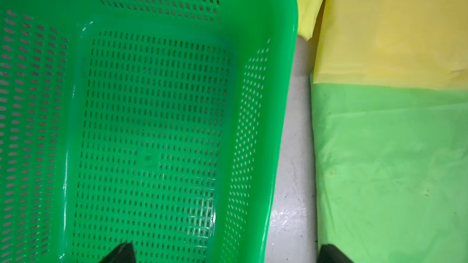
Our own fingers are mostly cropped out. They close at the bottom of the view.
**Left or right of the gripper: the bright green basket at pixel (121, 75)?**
left

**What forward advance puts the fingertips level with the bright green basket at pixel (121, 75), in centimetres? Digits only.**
17.1

